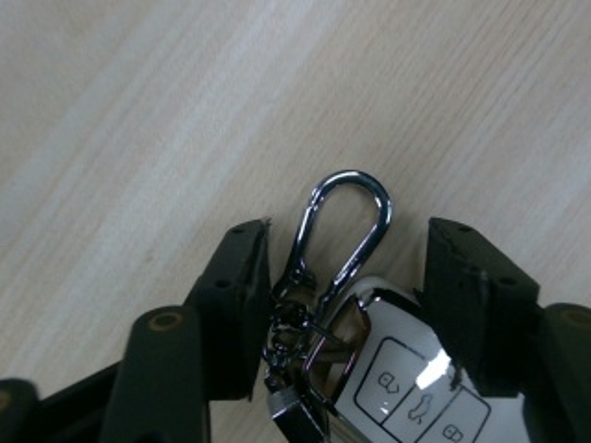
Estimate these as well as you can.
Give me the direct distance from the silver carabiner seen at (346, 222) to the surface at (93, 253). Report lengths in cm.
A string stretched from the silver carabiner seen at (346, 222) to the surface at (93, 253) would measure 7.1 centimetres.
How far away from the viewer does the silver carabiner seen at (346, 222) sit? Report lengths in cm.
From the lens, the silver carabiner seen at (346, 222) is about 11.1 centimetres away.
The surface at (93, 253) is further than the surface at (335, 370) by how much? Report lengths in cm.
Subtracting the depth of the surface at (335, 370) from that of the surface at (93, 253) gives 2.3 centimetres.
